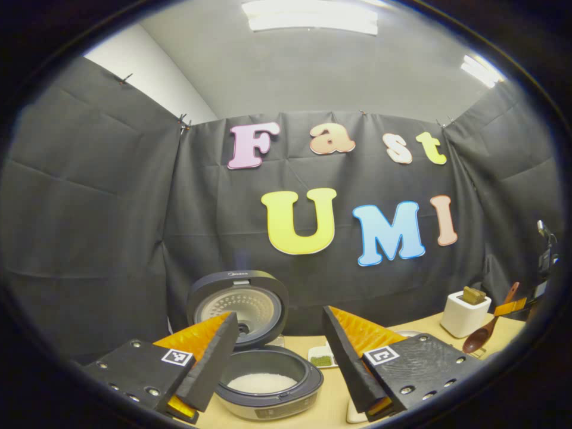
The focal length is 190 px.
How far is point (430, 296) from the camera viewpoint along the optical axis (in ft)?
2.36

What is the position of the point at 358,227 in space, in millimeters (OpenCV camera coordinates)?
(345, 72, 850)

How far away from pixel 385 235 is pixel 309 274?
0.43 m

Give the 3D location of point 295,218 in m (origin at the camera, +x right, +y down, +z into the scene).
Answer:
(0.046, 0.021, 0.879)

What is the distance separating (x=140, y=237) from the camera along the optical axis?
69.6cm

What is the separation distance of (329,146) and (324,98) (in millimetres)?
2347

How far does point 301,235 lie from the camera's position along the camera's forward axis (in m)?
0.86

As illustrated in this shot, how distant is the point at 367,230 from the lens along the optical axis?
33.31 inches

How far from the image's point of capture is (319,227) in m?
0.84

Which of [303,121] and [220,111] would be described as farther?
[220,111]

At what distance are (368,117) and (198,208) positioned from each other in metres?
1.24

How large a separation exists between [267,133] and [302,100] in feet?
7.67

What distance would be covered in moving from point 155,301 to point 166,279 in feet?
0.54

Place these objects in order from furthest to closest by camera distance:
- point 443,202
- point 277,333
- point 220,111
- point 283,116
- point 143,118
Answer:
point 220,111, point 283,116, point 443,202, point 143,118, point 277,333

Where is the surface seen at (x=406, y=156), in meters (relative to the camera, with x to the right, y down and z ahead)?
(0.742, -0.402, 0.946)

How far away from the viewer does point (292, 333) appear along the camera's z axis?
0.74 m

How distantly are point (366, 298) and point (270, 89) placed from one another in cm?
334.5

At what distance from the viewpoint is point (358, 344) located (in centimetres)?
8.8

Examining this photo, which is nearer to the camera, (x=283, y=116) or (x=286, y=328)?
(x=286, y=328)

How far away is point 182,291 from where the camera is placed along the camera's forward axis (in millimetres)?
793

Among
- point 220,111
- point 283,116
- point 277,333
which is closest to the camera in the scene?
point 277,333

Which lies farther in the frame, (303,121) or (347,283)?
(303,121)

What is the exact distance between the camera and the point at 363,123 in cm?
102.1
